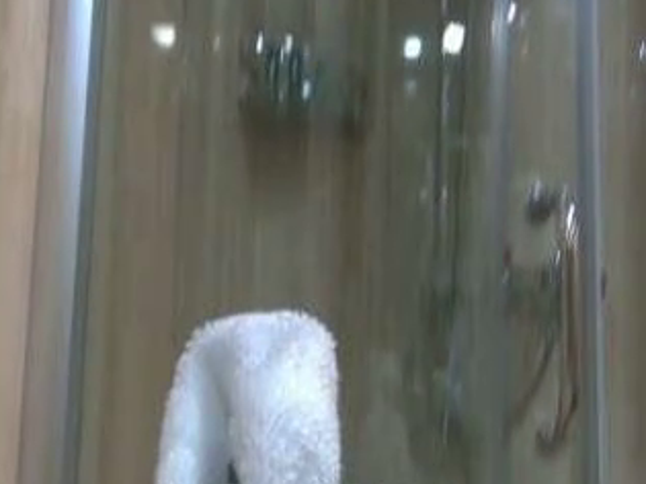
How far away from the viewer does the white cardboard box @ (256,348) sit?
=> I can't tell, because I don't see any white cardboard box.
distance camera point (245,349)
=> around 8.0 inches
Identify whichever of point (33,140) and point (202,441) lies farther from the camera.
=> point (33,140)
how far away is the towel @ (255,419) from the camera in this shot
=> around 7.4 inches
